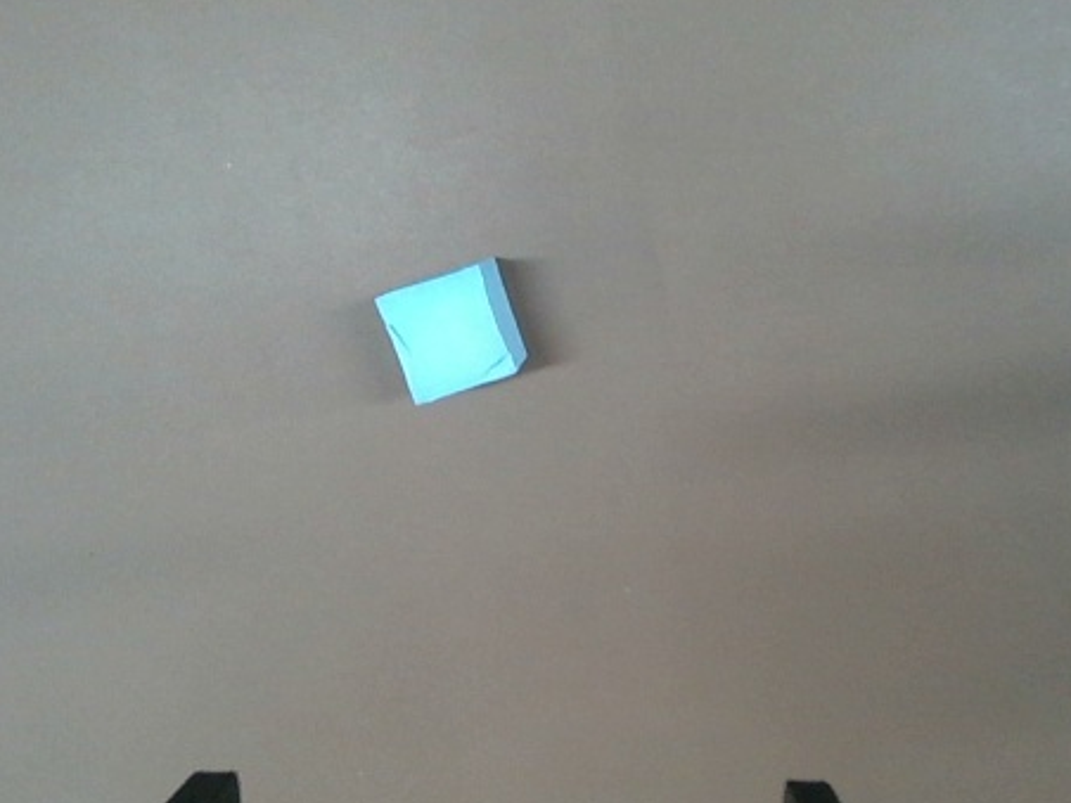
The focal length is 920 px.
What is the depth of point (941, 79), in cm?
48.7
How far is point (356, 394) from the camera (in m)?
0.553
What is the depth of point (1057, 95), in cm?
48.5
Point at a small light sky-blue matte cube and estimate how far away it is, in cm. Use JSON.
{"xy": [451, 323], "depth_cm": 48.4}
